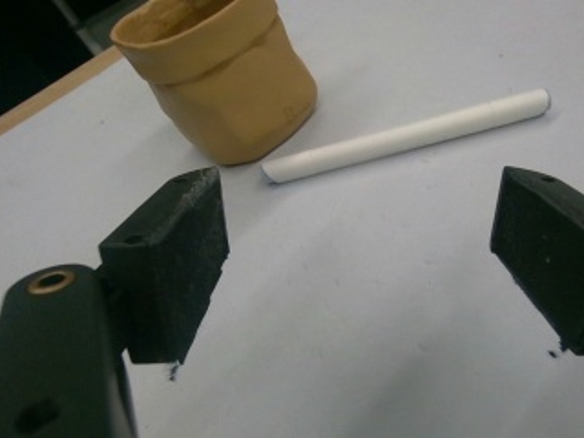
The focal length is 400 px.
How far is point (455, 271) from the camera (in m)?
0.153
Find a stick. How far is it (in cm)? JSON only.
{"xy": [407, 135], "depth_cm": 19.2}
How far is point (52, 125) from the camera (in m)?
0.308
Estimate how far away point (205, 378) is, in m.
0.150
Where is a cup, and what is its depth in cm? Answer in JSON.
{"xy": [218, 77], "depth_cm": 18.1}
